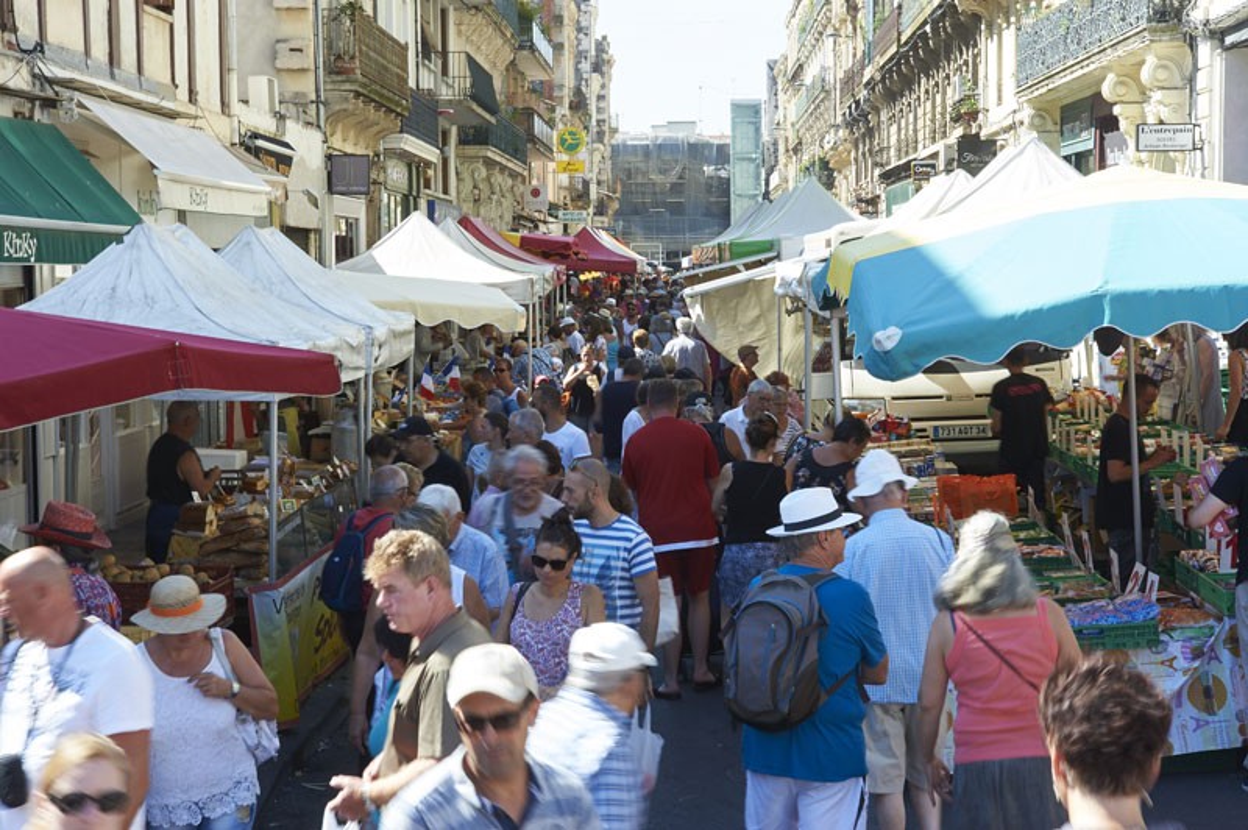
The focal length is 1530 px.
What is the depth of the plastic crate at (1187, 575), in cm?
768.8
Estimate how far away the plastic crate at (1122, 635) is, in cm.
683.0
